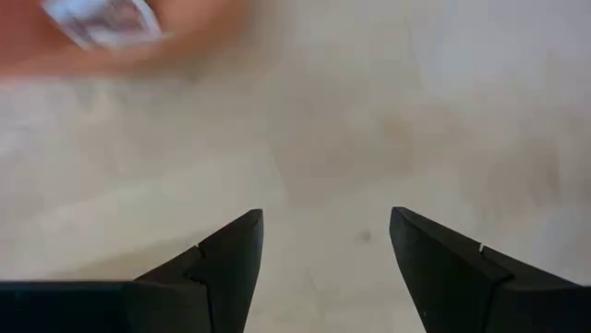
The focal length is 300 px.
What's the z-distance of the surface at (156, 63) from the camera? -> I'd estimate 18.8 cm.
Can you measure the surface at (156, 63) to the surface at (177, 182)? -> roughly 7.8 cm
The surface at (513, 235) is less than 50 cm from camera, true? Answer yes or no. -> yes
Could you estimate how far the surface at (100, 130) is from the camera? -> Looks like 20.1 cm.
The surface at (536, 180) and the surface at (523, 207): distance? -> 1.9 cm or so.
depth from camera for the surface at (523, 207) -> 19.2 cm, roughly.
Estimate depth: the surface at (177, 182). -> 20.5 cm from the camera.
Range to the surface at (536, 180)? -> 18.8 cm from the camera.
